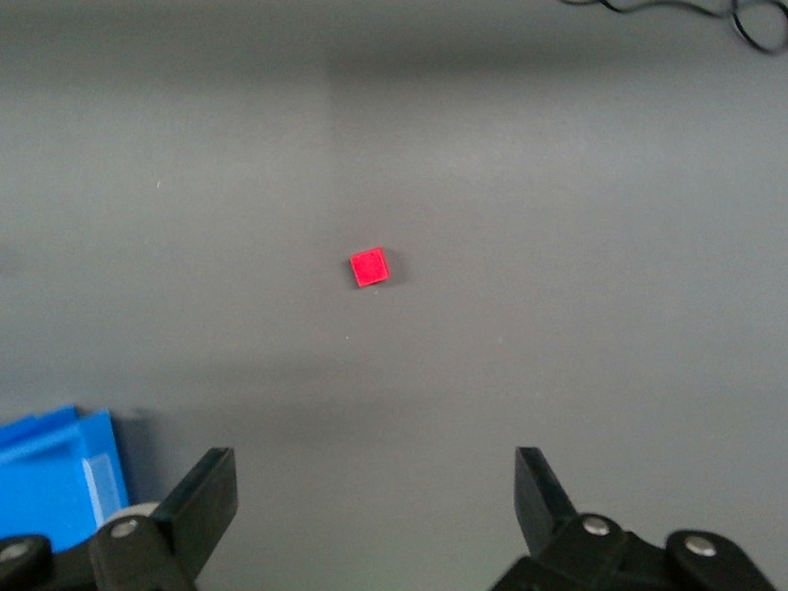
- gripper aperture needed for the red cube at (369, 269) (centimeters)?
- about 4.6 centimeters
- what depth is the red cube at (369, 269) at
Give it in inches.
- about 22.6 inches
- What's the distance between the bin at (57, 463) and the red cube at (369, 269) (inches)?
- about 18.2 inches
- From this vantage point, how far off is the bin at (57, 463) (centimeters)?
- about 59.0 centimeters
